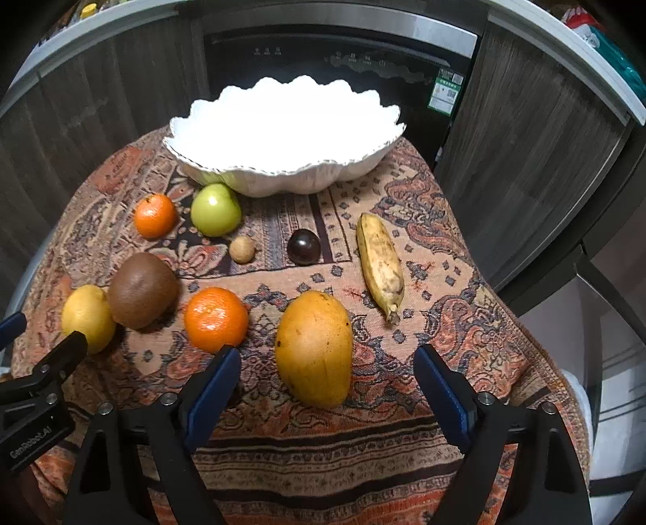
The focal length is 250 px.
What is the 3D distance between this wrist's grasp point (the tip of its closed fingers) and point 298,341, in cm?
2.1

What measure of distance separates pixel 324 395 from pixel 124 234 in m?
0.271

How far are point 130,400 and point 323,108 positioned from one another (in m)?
0.428

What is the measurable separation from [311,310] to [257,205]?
0.476 feet

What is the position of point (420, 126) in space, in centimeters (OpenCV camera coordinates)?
(17.8, -28.6, 38.2)

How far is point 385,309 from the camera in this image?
0.569ft

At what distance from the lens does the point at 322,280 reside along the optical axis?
20.2 cm

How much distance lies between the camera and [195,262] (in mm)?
201

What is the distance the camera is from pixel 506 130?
29.7cm

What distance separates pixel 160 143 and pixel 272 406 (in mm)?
440

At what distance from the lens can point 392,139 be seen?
0.221 meters

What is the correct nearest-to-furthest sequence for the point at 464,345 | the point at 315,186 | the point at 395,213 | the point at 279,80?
the point at 464,345 → the point at 315,186 → the point at 395,213 → the point at 279,80

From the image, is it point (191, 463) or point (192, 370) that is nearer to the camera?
point (191, 463)

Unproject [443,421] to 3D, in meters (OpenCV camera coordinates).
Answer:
(0.044, 0.053, 0.074)

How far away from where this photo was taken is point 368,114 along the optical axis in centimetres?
29.0

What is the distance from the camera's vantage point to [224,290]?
0.522 feet

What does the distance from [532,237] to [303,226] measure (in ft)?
1.769

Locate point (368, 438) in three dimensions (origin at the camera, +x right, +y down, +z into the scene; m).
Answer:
(0.028, 0.107, 0.139)

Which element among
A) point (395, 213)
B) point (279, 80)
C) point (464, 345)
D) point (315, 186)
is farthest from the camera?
point (279, 80)

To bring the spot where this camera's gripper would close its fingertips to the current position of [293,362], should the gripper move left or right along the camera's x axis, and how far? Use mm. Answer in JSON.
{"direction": "left", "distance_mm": 20}

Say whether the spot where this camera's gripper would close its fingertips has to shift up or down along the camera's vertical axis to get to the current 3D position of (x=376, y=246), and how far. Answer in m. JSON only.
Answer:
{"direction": "up", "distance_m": 0.061}

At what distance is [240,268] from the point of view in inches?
8.01

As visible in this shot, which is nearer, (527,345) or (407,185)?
(527,345)

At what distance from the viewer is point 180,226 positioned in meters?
0.224

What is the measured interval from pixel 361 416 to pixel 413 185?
9.97 inches

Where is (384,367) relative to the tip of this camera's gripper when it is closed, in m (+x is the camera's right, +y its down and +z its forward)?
(0.041, 0.028, 0.038)

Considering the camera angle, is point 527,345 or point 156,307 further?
point 527,345
